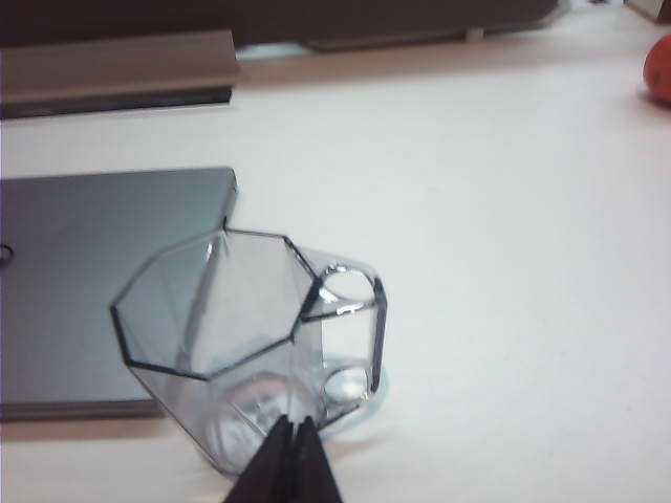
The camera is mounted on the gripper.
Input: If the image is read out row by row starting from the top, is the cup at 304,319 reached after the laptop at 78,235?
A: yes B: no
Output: A
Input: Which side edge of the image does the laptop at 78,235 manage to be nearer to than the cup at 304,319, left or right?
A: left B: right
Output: A
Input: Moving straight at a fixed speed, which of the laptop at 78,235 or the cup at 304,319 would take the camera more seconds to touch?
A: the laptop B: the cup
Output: A
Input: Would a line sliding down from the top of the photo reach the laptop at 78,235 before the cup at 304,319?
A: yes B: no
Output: A
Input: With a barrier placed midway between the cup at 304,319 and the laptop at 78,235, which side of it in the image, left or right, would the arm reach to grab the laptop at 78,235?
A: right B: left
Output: B
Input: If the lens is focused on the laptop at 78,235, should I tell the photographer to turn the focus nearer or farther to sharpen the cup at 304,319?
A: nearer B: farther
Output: A
